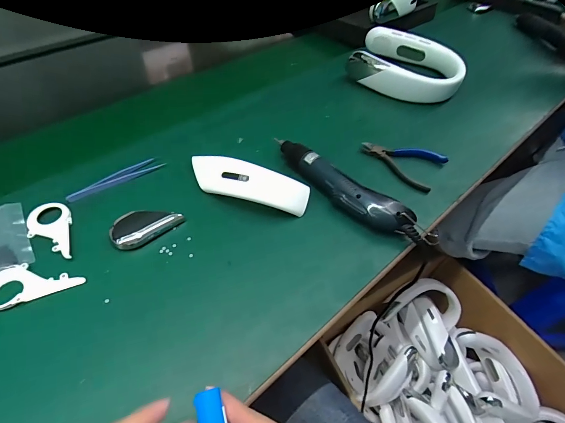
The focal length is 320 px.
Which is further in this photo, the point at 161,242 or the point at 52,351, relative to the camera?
the point at 161,242

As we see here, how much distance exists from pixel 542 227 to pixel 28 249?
928 millimetres

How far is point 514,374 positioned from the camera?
0.894m

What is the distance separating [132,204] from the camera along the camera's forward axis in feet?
1.354

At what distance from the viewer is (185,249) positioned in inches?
14.86

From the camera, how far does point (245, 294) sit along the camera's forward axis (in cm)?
34.9

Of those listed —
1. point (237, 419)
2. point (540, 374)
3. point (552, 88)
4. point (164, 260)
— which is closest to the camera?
point (237, 419)

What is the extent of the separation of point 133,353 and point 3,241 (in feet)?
0.710

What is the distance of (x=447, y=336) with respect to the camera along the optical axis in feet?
2.845

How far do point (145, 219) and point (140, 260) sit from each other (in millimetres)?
54

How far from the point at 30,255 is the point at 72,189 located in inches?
3.94

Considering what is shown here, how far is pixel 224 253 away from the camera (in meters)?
0.379

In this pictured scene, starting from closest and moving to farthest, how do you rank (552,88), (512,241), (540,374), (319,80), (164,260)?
(164,260) < (319,80) < (552,88) < (512,241) < (540,374)

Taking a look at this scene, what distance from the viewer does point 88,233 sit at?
0.379 meters

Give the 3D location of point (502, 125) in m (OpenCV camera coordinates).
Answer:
(0.396, -0.155, 0.578)

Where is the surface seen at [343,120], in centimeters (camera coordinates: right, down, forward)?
(10.4, -15.6, 54.9)

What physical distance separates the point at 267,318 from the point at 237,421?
4.07 inches

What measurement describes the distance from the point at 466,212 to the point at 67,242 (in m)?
0.805

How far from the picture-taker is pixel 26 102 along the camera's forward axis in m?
1.259

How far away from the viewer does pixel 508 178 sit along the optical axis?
833mm

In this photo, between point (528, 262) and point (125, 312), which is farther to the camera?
point (528, 262)

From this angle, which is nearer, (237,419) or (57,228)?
(237,419)

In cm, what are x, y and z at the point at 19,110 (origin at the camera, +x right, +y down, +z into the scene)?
(-101.2, -38.7, 123.4)
